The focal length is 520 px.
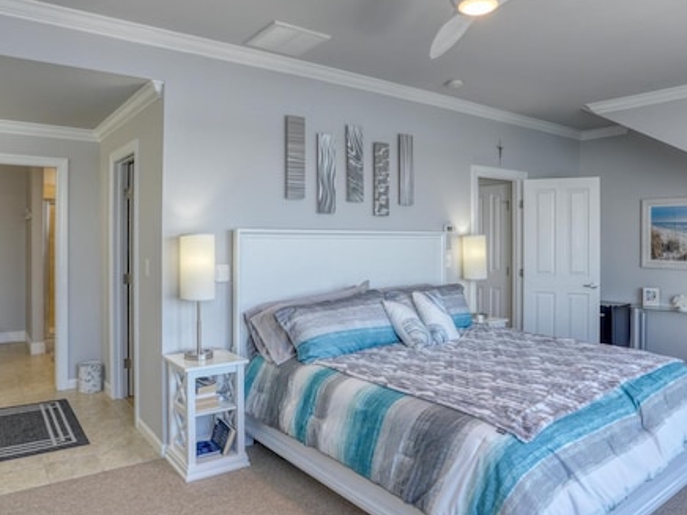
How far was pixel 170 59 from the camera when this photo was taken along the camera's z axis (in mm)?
3238

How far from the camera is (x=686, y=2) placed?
9.35 feet

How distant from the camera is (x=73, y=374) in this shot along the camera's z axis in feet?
15.4

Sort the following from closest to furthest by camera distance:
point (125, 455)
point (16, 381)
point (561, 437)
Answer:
point (561, 437) → point (125, 455) → point (16, 381)

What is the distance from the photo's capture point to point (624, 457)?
2.19 metres

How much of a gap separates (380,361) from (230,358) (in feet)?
2.98

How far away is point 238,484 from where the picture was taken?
295cm

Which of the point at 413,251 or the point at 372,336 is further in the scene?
the point at 413,251

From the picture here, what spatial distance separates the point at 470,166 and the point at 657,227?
2197mm

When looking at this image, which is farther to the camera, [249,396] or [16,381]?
[16,381]

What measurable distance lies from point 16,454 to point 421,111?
395 cm

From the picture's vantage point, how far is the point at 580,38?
3.34 m

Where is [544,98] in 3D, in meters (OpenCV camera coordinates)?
(1.79, -1.43, 4.70)

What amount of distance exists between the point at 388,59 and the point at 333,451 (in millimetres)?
2628

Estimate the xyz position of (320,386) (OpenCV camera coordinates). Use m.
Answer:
(-0.12, 0.68, 2.77)

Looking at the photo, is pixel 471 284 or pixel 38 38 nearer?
pixel 38 38

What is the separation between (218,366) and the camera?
3.02 m

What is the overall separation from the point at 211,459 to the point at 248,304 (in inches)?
38.2

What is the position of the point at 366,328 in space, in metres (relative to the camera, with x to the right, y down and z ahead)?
(0.14, 0.45, 3.34)

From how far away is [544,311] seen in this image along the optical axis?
5435 mm

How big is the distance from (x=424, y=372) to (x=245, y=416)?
4.22 ft

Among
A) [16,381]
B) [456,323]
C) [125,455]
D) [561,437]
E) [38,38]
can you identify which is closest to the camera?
[561,437]

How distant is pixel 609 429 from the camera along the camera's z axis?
222 centimetres
